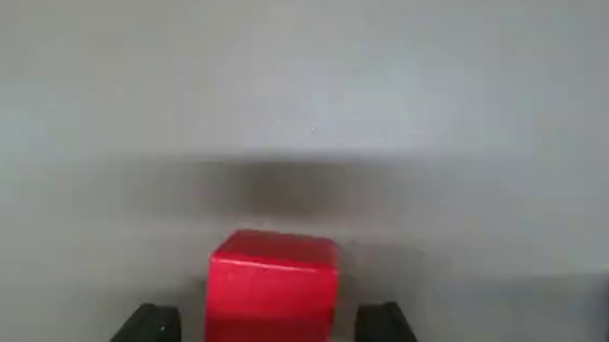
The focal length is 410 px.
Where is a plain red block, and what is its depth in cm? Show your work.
Location: (269, 306)
Opposite edges: (205, 298), (333, 315)
Size in pixels = sqrt((333 - 205)**2 + (315 - 298)**2) = 129 px
Real size ~ 4.9 cm
Distance = focal length * real size / size in pixels = 410 * 4.9 / 129 = 15.6 cm
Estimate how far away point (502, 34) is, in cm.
19.0
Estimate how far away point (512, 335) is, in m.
0.199
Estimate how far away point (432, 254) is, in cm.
19.9
